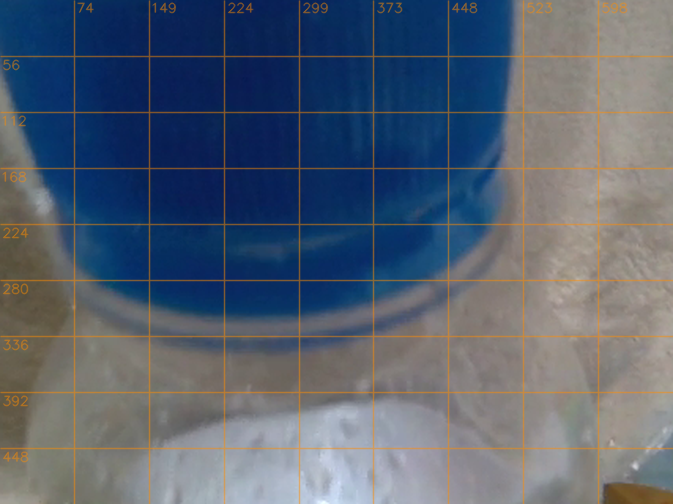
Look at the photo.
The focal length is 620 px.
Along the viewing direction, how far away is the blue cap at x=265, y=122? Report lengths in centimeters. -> 6.3 cm
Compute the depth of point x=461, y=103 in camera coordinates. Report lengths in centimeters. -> 7.4 cm
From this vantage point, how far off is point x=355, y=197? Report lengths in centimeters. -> 7.3 cm
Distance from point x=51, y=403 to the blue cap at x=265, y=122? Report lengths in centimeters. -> 5.2 cm
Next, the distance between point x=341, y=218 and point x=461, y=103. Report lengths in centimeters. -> 2.0 cm
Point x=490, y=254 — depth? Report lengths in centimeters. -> 9.1 cm
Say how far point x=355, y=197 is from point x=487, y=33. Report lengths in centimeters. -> 2.4 cm
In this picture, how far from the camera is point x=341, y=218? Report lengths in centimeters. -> 7.3 cm
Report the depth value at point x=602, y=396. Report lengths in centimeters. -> 12.8 cm
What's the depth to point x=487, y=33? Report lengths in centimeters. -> 7.1 cm
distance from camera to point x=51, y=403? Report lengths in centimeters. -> 8.5 cm
